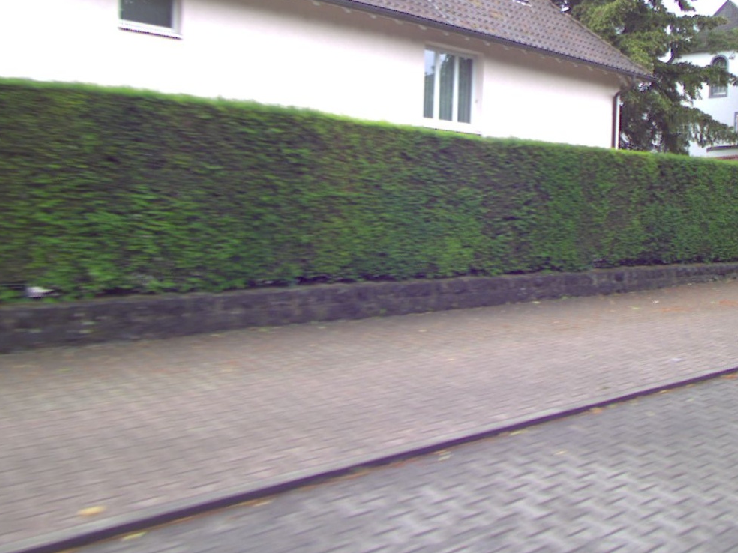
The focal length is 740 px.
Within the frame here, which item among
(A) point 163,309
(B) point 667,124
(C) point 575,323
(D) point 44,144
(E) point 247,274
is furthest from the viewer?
(B) point 667,124

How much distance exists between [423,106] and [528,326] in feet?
29.2

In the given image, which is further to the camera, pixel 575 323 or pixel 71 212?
pixel 575 323

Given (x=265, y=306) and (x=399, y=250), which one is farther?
(x=399, y=250)

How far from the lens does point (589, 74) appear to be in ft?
62.1

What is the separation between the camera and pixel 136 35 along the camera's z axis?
12.3 m

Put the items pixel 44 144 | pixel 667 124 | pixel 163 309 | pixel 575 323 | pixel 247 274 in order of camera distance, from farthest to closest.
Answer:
pixel 667 124 > pixel 575 323 > pixel 247 274 > pixel 163 309 > pixel 44 144

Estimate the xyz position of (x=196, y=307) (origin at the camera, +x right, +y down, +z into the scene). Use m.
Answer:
(-1.60, 0.27, 7.18)

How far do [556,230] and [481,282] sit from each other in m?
1.67

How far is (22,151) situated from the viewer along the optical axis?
635cm

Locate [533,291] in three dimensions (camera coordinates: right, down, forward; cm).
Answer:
(221, 20, 984)

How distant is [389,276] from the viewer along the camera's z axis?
8794 mm

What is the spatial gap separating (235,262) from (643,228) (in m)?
6.92

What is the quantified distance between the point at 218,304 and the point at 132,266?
86cm

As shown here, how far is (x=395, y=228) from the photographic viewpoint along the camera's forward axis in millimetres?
8599

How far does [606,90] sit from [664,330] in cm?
1324

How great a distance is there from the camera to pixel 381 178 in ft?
27.5

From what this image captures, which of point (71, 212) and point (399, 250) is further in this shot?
point (399, 250)

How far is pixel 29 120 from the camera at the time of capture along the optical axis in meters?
6.34

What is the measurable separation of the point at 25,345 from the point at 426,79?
11872mm

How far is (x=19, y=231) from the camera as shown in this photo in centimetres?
645

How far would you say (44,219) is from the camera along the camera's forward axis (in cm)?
649

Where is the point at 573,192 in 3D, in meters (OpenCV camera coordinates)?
(2.93, -1.14, 10.38)
